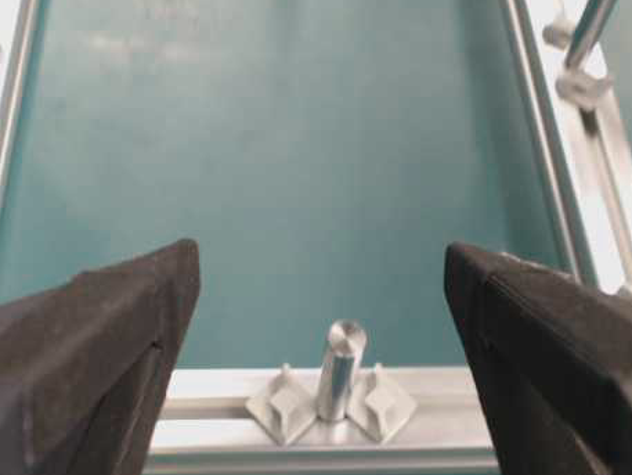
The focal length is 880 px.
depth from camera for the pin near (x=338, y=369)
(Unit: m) Approx. 0.273 m.
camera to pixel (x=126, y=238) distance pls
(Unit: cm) Approx. 37.9 cm.
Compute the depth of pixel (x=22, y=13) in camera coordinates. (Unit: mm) Approx. 425 mm.
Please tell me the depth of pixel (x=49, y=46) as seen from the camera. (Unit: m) Approx. 0.439 m.
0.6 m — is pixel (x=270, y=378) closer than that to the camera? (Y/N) Y.
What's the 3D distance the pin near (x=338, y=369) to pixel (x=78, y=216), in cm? Approx. 16.5 cm.
